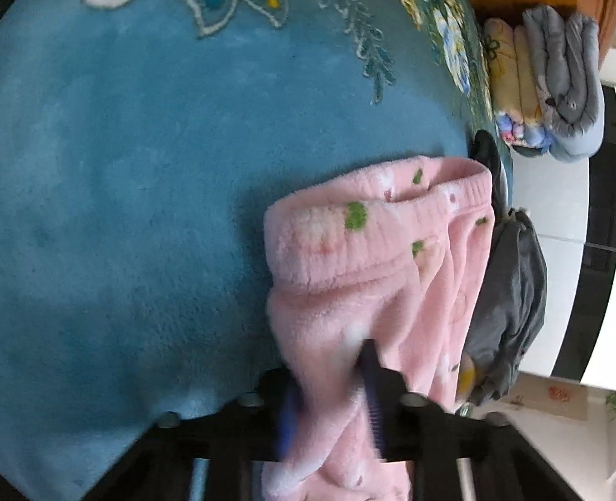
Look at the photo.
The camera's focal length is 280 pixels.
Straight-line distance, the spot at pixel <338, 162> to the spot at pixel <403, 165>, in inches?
2.3 in

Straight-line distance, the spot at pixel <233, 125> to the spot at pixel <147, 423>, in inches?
4.3 in

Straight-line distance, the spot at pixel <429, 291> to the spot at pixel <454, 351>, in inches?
6.1 in

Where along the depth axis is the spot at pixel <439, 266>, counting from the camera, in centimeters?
Close to 19.2 cm.

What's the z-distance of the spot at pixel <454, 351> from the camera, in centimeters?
Maybe 29.2 cm.

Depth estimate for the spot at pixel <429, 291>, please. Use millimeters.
199 mm or so.

